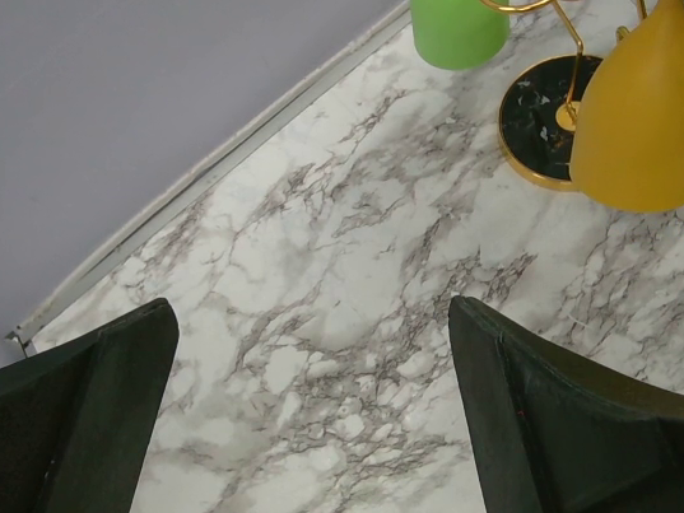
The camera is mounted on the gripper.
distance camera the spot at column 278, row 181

~0.622m.

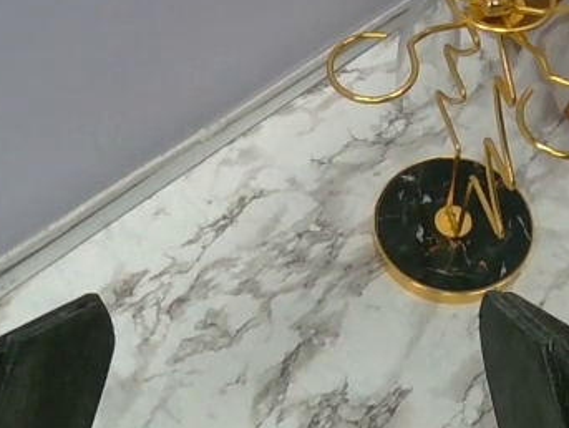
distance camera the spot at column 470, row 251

~0.606m.

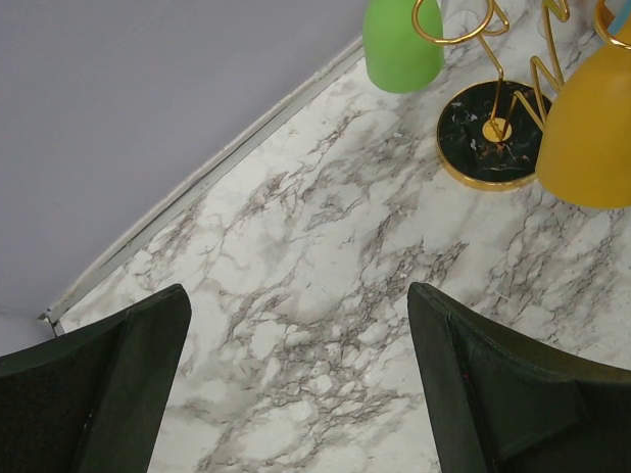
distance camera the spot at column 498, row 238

~0.501m.

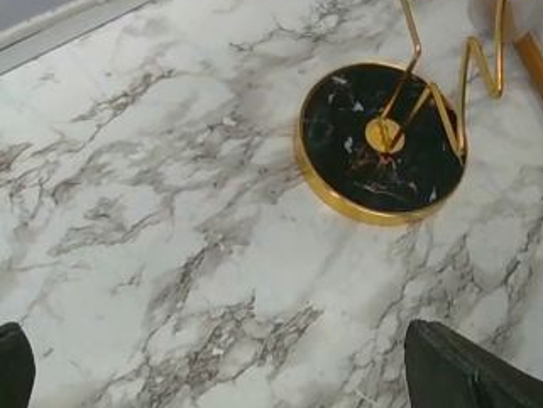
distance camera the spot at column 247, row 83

~0.615m.

